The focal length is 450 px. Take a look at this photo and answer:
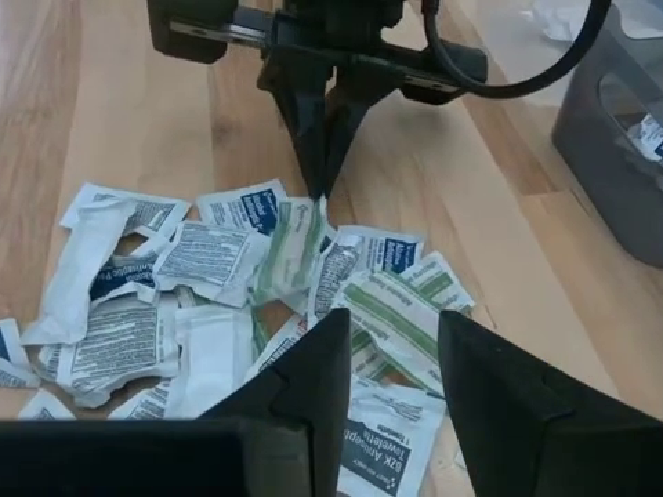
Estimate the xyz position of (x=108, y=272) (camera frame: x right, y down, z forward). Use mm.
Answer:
(-109, 12, 223)

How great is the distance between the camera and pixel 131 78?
32.0 centimetres

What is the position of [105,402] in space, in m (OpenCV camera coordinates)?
(-0.095, 0.065, 0.191)

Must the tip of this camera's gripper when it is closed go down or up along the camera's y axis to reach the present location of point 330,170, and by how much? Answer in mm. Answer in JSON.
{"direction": "up", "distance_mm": 62}

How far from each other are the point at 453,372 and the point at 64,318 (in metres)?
0.188

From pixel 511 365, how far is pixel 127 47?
36.4 centimetres

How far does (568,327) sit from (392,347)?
0.093 m

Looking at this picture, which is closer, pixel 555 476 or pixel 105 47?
pixel 555 476

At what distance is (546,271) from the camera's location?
23.6cm

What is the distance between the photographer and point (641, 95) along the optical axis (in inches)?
8.26

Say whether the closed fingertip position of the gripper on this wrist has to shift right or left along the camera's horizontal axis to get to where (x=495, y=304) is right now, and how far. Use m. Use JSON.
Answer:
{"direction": "right", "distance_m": 0.068}

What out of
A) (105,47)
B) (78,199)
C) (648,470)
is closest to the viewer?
(648,470)

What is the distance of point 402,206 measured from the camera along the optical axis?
10.22 inches

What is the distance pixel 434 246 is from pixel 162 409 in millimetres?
154

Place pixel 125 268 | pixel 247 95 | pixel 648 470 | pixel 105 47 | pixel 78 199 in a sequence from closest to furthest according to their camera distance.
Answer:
pixel 648 470, pixel 125 268, pixel 78 199, pixel 247 95, pixel 105 47

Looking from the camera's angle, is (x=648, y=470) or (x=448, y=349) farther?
(x=448, y=349)

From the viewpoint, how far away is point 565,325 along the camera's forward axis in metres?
0.218

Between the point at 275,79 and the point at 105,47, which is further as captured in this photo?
the point at 105,47

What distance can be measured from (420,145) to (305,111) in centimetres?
9.0

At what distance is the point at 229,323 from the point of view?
0.207m

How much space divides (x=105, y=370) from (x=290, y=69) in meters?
0.163

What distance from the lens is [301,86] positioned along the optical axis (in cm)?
23.1

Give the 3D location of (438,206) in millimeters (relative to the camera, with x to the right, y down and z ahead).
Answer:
(63, -25, 260)

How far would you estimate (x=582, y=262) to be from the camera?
0.785 ft

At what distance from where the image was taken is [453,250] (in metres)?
0.243

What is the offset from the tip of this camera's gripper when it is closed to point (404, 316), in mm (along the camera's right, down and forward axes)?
(18, 12, 97)

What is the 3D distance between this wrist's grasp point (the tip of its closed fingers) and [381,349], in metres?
0.093
